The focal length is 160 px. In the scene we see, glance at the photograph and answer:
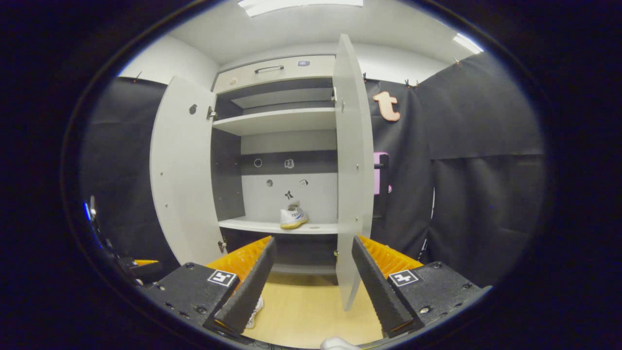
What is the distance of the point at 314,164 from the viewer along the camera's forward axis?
742 millimetres

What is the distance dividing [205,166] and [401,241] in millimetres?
1316

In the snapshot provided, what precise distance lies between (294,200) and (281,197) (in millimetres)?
69

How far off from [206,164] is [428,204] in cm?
135.1

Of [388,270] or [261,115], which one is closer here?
[388,270]

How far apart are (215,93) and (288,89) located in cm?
31.7

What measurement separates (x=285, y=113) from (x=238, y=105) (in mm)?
401

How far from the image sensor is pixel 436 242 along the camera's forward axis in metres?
0.785

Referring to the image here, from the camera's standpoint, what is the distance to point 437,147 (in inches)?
31.37

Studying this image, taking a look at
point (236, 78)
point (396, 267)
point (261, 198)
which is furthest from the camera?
point (261, 198)

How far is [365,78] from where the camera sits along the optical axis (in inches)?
38.47

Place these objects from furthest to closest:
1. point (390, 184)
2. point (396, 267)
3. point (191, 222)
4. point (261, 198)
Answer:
1. point (390, 184)
2. point (261, 198)
3. point (191, 222)
4. point (396, 267)

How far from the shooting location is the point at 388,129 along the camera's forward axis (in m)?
0.962

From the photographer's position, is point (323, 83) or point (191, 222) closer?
point (191, 222)

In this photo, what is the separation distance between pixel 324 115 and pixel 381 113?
28.23 inches

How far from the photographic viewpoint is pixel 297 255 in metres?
0.613

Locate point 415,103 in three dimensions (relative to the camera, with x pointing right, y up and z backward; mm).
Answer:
(825, 681, -902)

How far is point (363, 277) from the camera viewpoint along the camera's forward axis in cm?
9.8

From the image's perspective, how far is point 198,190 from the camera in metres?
0.420

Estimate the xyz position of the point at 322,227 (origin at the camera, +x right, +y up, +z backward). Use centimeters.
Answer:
(3.6, -19.2, -51.7)

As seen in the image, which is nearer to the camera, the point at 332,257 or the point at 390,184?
the point at 332,257

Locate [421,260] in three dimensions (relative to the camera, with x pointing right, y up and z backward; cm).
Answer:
(93.1, -79.2, -90.4)

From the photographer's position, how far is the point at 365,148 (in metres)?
0.187
